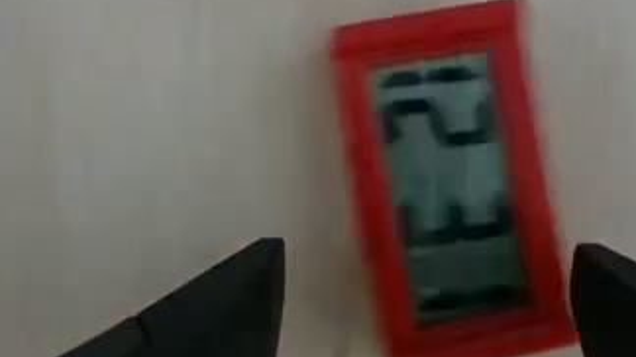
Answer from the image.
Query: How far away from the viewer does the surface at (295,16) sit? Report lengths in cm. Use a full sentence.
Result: From where the picture was taken, the surface at (295,16) is about 12.1 cm away.
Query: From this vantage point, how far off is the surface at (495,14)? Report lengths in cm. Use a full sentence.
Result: The range from the camera to the surface at (495,14) is 10.9 cm.
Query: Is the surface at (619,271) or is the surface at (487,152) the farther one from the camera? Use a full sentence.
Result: Comparing how far the surface at (619,271) and the surface at (487,152) are from the camera, the farther is the surface at (487,152).
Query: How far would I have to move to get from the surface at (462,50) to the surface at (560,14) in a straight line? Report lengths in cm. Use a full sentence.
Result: Going straight from the surface at (462,50) to the surface at (560,14) covers 2.9 cm.
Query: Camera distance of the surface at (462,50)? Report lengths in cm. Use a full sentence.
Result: From where the picture was taken, the surface at (462,50) is about 11.0 cm away.
